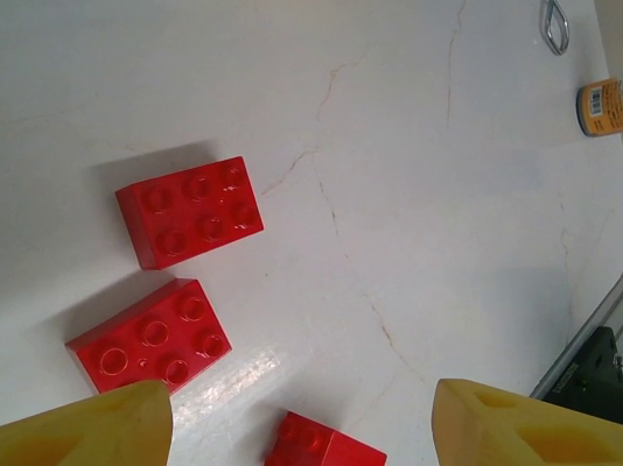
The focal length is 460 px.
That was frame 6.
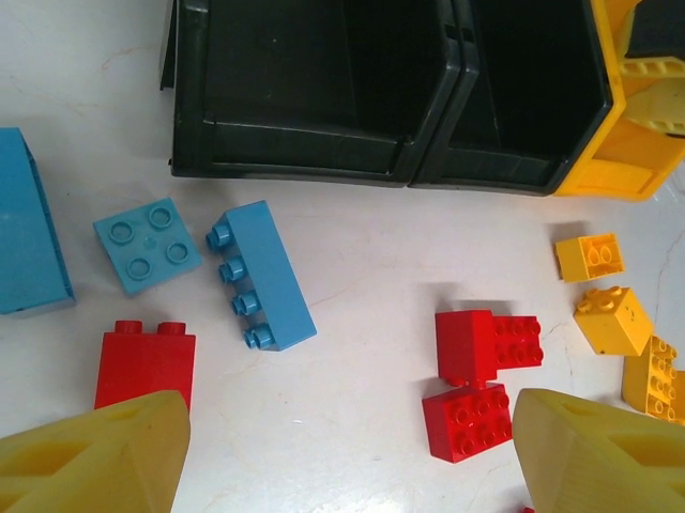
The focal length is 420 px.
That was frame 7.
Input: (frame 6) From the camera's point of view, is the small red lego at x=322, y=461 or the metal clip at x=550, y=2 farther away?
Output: metal clip
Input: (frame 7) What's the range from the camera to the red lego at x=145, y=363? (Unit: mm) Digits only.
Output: 151
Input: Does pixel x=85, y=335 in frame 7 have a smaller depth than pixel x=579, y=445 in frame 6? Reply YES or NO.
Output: NO
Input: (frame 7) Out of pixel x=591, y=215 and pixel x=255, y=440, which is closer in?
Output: pixel x=255, y=440
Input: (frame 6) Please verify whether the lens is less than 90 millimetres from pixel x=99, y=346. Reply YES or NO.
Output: NO
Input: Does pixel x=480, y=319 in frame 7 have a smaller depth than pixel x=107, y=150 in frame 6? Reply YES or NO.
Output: NO
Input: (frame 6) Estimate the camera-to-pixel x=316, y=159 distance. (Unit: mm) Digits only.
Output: 234
